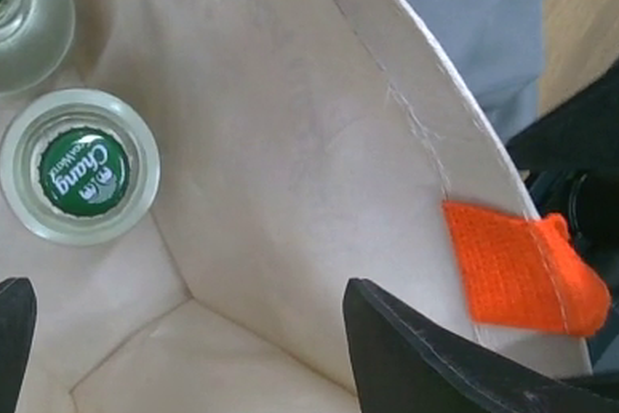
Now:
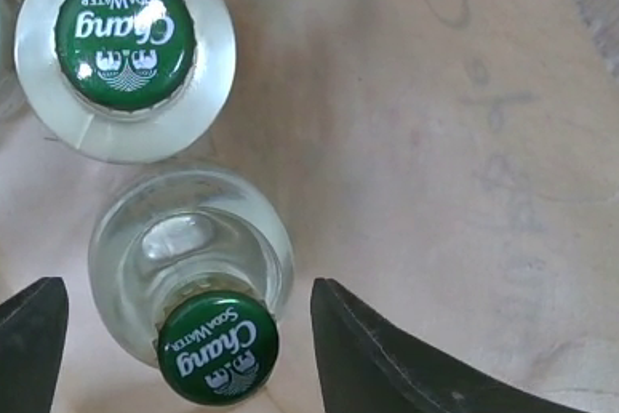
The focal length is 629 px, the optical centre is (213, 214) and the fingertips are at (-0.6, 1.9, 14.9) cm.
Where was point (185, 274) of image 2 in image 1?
[52, 134]
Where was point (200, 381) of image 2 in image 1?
[76, 196]
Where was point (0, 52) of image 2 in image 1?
out of view
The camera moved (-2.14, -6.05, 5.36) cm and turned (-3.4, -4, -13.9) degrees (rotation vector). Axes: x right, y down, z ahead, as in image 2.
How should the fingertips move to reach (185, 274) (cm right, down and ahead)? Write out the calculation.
Match in image 1: (52, 134)
Lens distortion: small
With the camera's turn undone = (52, 134) rotated by (3.4, 4, 13.9) degrees = (124, 66)
Disparity in y = 66 - 274 = -208 px
Pixels from centre = 66 - 214 = -148 px
Depth = (focal length · move down - pixels from centre · move ahead) / disparity = (629 · (-6.05) - (-148) · 5.36) / (-208) = (-3805.45 - (-793.28)) / (-208) = -3012.17 / (-208) = 14.5 cm
Right of the camera = (x - centre x) · depth / focal length = (185 - 213) · 14.5 / 629 = -0.6 cm
Down from the camera = (y - centre y) · depth / focal length = (274 - 214) · 14.5 / 629 = 1.4 cm
From the fingertips = (right, down, depth) - fingertips = (-0.6, 1.4, 14.5) - (-0.6, 1.9, 14.9) = (0.0, -0.5, -0.4) cm
Between the fingers? yes
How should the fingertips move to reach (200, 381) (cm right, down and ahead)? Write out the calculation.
Match in image 1: (76, 196)
Lens distortion: small
With the camera's turn undone = (76, 196) rotated by (3.4, 4, 13.9) degrees = (133, 132)
Disparity in y = 132 - 381 = -249 px
Pixels from centre = 132 - 214 = -82 px
Depth = (focal length · move down - pixels from centre · move ahead) / disparity = (629 · (-6.05) - (-82) · 5.36) / (-249) = (-3805.45 - (-439.52)) / (-249) = -3365.93 / (-249) = 13.5 cm
Right of the camera = (x - centre x) · depth / focal length = (200 - 213) · 13.5 / 629 = -0.3 cm
Down from the camera = (y - centre y) · depth / focal length = (381 - 214) · 13.5 / 629 = 3.6 cm
From the fingertips = (right, down, depth) - fingertips = (-0.3, 3.6, 13.5) - (-0.6, 1.9, 14.9) = (0.3, 1.7, -1.4) cm
Between the fingers? yes
